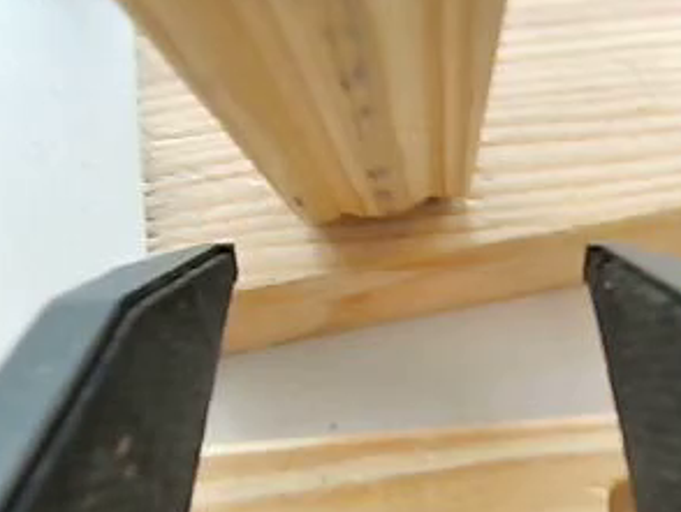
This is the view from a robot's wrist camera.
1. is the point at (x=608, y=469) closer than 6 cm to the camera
nope
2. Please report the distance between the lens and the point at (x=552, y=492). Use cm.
approximately 12.4 cm
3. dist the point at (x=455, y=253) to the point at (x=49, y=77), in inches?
approximately 4.8 in
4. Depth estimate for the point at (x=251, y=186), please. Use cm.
approximately 15.0 cm
